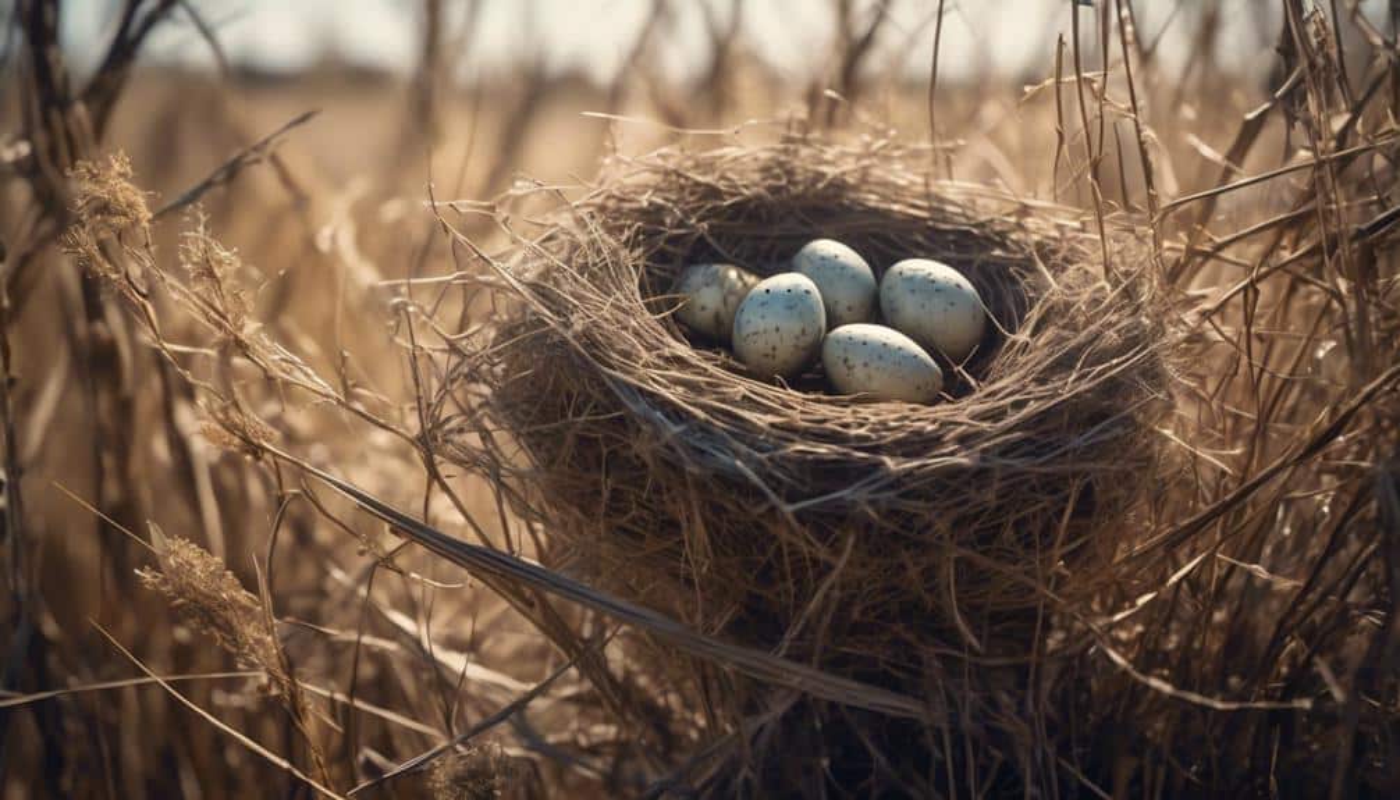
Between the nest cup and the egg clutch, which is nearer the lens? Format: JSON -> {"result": "nest cup"}
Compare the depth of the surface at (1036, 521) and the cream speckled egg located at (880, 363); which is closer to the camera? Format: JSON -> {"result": "surface at (1036, 521)"}
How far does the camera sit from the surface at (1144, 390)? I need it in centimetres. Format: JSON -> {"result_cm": 21.1}
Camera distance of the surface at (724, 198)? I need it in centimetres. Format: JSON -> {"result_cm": 27.1}
